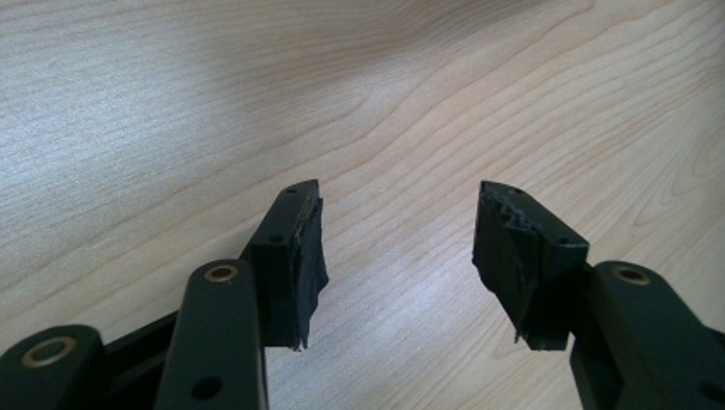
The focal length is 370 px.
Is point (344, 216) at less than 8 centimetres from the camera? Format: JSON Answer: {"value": false}
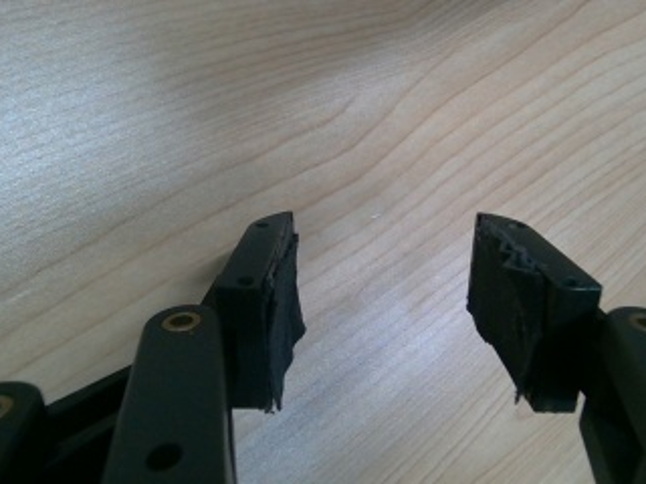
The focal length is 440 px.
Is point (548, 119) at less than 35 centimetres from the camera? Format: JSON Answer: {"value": true}
